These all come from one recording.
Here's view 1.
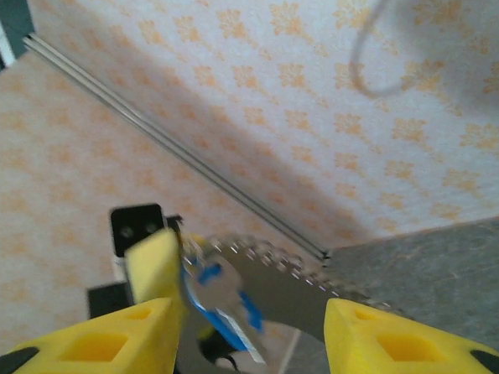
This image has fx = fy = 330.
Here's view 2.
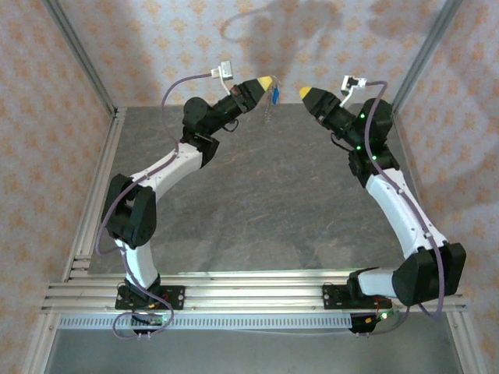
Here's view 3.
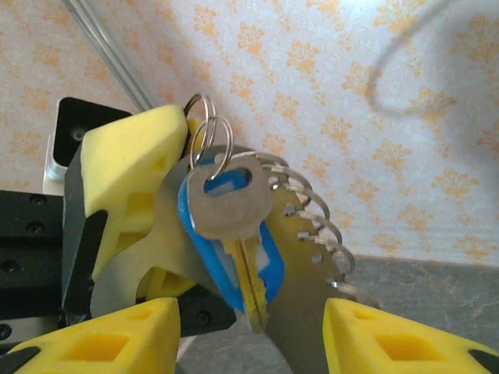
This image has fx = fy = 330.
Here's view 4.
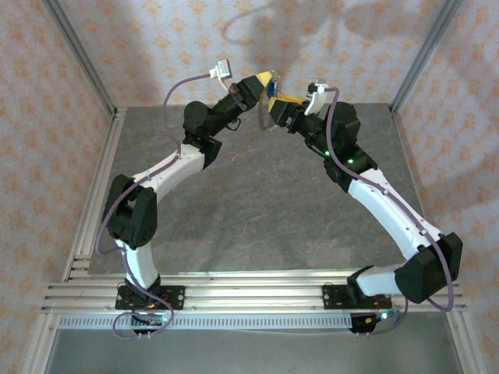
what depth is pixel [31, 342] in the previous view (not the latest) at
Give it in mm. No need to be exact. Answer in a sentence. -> The estimated depth of pixel [31, 342] in the previous view (not the latest) from the camera is 67 mm.
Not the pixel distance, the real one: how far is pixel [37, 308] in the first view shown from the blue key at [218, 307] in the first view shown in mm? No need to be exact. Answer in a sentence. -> The estimated distance from the blue key at [218, 307] in the first view shown to pixel [37, 308] in the first view shown is 696 mm.
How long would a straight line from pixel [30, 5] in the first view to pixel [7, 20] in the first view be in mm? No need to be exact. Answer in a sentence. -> The segment joining pixel [30, 5] in the first view and pixel [7, 20] in the first view has a length of 2291 mm.
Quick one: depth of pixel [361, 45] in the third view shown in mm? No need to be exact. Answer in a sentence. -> The scene depth at pixel [361, 45] in the third view shown is 427 mm.
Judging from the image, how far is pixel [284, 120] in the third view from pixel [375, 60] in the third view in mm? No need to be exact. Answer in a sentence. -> The estimated distance from pixel [375, 60] in the third view to pixel [284, 120] in the third view is 192 mm.
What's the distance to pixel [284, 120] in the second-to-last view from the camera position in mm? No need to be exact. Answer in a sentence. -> Measured from the camera, pixel [284, 120] in the second-to-last view is 584 mm away.
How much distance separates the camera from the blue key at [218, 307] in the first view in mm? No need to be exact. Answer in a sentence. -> The estimated depth of the blue key at [218, 307] in the first view from the camera is 155 mm.
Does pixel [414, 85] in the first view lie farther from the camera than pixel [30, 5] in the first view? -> No
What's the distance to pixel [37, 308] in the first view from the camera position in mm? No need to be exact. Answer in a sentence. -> The camera is separated from pixel [37, 308] in the first view by 672 mm.
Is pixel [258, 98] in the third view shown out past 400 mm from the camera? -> Yes
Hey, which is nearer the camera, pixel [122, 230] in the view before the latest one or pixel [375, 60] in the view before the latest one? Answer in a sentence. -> Checking pixel [122, 230] in the view before the latest one against pixel [375, 60] in the view before the latest one, the one with less depth is pixel [122, 230] in the view before the latest one.
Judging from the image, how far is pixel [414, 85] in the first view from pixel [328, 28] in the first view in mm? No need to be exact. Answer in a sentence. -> The distance separating pixel [414, 85] in the first view and pixel [328, 28] in the first view is roughly 138 mm.
